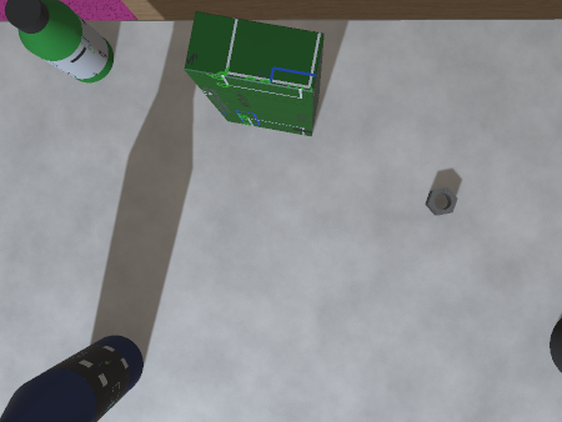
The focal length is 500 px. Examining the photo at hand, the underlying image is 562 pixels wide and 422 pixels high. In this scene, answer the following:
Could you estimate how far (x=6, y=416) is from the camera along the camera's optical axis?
34.8 cm

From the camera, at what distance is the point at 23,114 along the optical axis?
20.94 inches

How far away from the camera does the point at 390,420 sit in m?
0.506

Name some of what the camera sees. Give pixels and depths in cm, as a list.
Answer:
- nut [447, 195]: 49.6 cm
- box [257, 71]: 33.4 cm
- bottle [43, 418]: 35.3 cm

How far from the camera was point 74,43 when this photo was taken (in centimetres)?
44.6

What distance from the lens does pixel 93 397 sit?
40.3 cm

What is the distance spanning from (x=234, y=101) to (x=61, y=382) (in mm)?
256

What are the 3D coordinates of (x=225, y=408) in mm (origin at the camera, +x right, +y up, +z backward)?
(-57, -202, -515)

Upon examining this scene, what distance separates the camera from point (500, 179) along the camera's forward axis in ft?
1.650

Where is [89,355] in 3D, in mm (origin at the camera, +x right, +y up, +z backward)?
(-171, -128, -449)

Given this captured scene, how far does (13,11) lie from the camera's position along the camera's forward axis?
1.332 feet

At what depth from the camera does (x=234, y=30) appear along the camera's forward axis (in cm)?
33.5

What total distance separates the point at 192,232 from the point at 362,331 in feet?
0.660
